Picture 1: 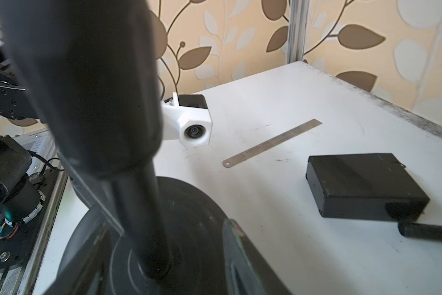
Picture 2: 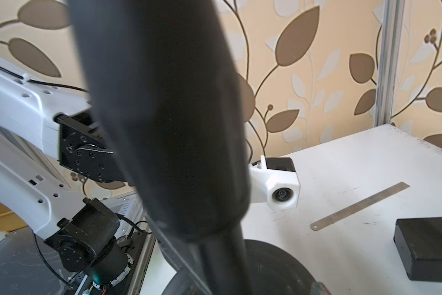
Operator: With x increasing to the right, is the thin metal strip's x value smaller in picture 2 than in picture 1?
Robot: no
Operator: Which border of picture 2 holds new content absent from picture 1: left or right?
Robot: left
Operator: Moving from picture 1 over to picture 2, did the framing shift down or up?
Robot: up
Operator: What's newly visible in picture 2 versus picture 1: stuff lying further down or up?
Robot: up
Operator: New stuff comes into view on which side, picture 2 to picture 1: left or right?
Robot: right
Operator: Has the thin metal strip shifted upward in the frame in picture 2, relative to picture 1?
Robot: no
